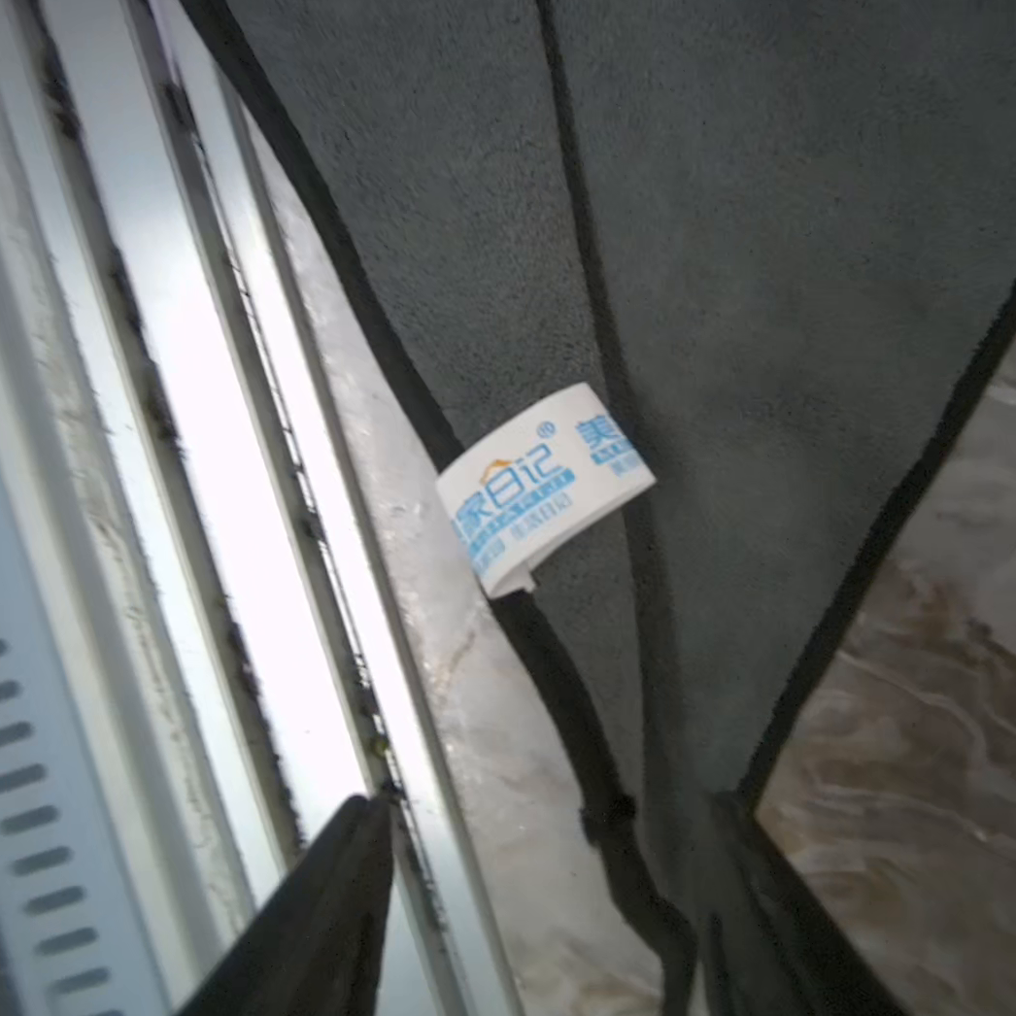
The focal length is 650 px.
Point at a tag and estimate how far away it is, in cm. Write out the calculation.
Location: (555, 468)
Edge pixels: (463, 546), (619, 429)
Size in the image = √((619 - 463)² + (546 - 429)²) = 195 px
Real size ≈ 4.4 cm
Distance from the camera = focal length × real size / size in the image = 650 × 4.4 / 195 = 14.7 cm
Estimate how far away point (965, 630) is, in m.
0.168
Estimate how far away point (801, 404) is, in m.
0.168
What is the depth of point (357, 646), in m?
0.174
